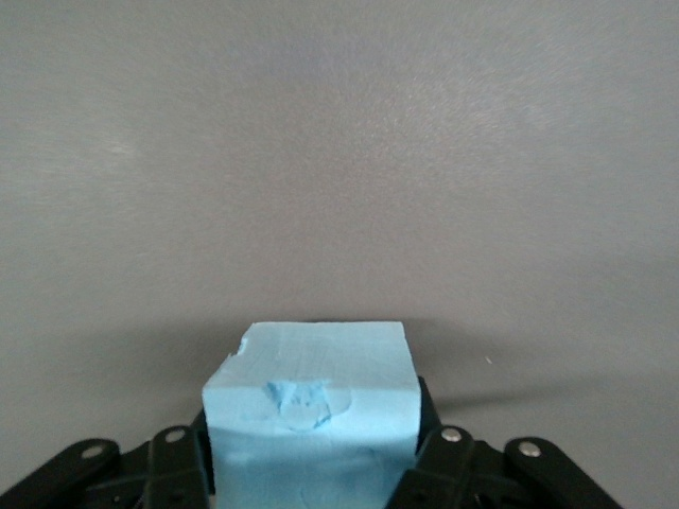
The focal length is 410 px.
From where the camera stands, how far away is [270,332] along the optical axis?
15.8cm

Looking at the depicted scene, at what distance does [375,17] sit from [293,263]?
0.115 m

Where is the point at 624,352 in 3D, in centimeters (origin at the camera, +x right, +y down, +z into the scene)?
(12.9, 4.4, 18.6)

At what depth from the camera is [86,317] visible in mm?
197

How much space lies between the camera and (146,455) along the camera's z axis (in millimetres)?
110

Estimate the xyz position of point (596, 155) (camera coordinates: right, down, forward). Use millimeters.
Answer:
(112, -44, 179)

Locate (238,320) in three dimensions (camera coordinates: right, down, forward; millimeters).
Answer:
(-49, 30, 193)

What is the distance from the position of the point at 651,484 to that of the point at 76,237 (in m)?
0.294

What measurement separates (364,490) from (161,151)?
0.163 meters

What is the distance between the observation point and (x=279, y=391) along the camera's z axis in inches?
4.51

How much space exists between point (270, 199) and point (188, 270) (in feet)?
0.168

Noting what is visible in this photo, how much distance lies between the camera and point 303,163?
0.186m

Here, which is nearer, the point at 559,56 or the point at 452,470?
the point at 452,470

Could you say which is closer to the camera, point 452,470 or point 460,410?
point 452,470

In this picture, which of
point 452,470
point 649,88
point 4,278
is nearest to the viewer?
point 452,470

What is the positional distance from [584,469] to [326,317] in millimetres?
141

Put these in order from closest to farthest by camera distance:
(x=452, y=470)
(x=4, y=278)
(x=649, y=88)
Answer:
(x=452, y=470), (x=649, y=88), (x=4, y=278)

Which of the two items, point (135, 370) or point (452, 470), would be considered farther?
point (135, 370)

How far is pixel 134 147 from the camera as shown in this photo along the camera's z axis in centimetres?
18.8

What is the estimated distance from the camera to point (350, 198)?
186mm

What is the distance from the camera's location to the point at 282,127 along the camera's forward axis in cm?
18.5

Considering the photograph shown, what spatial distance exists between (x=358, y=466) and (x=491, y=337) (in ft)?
0.327

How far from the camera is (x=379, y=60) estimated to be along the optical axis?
0.180 m
